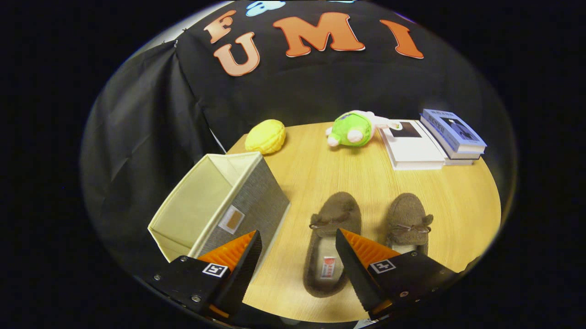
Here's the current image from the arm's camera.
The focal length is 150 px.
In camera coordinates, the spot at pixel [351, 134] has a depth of 360 millimetres.
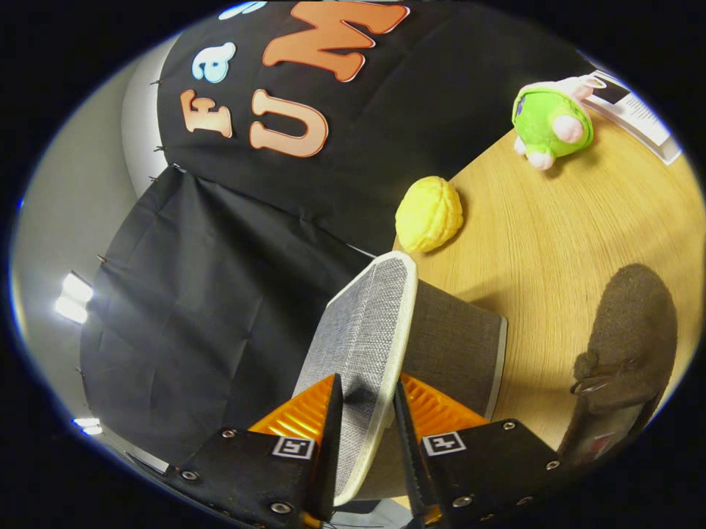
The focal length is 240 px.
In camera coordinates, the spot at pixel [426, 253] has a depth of 525 millimetres.
